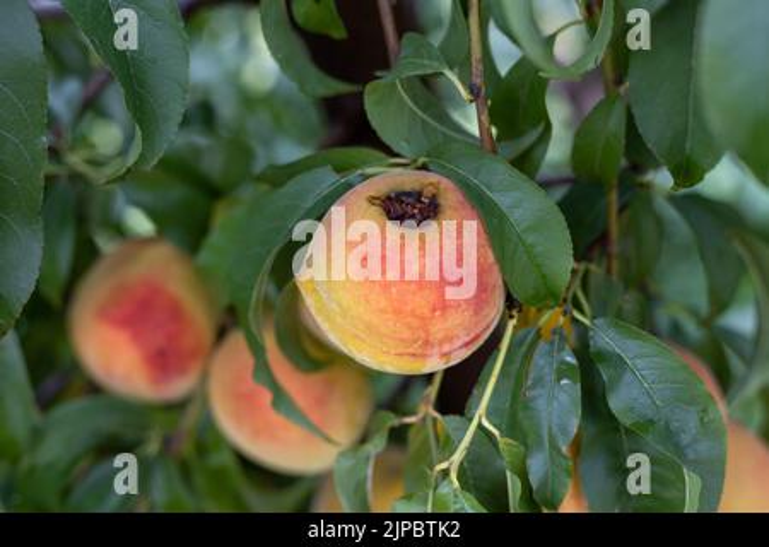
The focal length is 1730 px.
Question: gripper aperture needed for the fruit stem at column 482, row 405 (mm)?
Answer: 3

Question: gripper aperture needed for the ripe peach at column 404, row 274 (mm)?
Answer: 67

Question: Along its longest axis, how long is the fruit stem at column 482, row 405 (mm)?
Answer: 62

